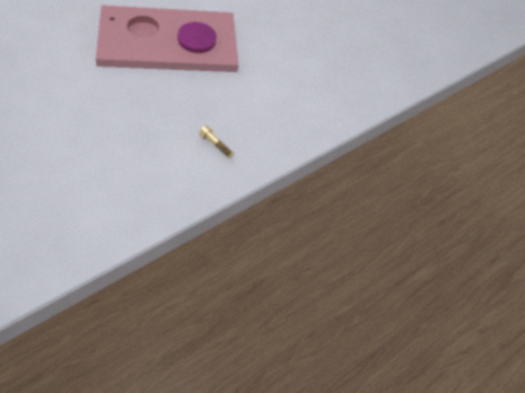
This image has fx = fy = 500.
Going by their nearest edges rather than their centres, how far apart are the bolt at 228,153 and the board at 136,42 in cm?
8.1
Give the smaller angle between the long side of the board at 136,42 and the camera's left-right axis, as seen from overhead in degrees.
6
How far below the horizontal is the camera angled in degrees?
57
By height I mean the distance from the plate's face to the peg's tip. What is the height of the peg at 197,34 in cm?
0.7
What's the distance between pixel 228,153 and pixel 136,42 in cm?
16.8
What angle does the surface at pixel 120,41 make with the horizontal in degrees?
0
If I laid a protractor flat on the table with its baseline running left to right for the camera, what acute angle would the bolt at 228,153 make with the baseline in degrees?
43
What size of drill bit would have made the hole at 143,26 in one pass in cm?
3.5
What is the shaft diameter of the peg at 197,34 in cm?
4.2
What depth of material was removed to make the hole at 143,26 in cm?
0.9
